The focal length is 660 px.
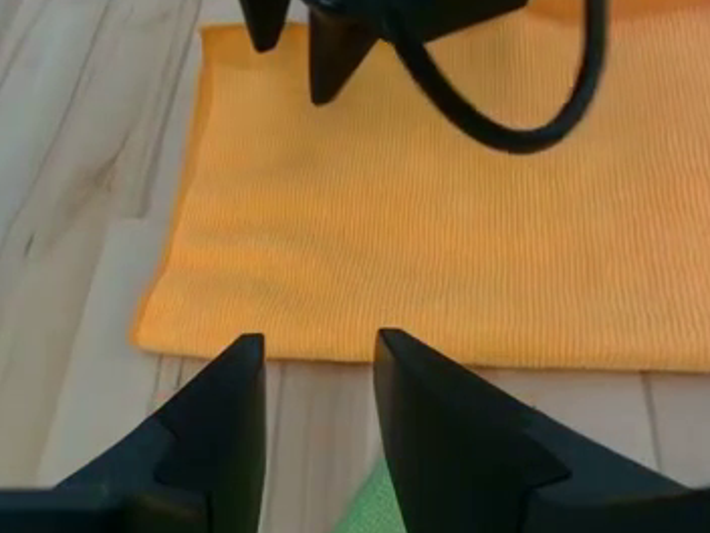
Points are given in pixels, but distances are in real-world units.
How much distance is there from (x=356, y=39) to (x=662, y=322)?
15.2 cm

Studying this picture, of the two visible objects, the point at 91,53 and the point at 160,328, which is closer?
the point at 160,328

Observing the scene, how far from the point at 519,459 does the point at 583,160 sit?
0.224 m

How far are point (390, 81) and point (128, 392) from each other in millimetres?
184

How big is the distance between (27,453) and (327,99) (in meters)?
0.198

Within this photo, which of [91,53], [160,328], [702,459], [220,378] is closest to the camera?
[220,378]

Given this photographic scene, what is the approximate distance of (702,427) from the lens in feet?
0.707

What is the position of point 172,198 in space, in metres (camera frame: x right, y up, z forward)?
(-0.089, 0.033, 0.307)

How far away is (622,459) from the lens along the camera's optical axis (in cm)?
6.9

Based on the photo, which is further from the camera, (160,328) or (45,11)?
(45,11)

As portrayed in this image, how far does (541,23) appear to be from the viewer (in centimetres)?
30.9

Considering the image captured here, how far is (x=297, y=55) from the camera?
33.5cm

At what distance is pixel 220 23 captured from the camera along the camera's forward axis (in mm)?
370

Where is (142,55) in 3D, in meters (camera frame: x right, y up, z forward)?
(-0.127, 0.125, 0.370)

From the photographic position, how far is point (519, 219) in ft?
0.859

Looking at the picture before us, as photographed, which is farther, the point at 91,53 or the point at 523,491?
the point at 91,53

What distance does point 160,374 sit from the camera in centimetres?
25.9

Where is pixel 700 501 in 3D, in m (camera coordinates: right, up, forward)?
(0.020, -0.014, 0.042)

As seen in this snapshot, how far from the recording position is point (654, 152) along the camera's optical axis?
26.7cm

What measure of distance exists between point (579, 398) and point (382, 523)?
76mm

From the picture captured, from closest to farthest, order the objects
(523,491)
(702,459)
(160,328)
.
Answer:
(523,491) < (702,459) < (160,328)

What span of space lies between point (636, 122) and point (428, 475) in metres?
0.232

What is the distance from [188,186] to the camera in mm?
306
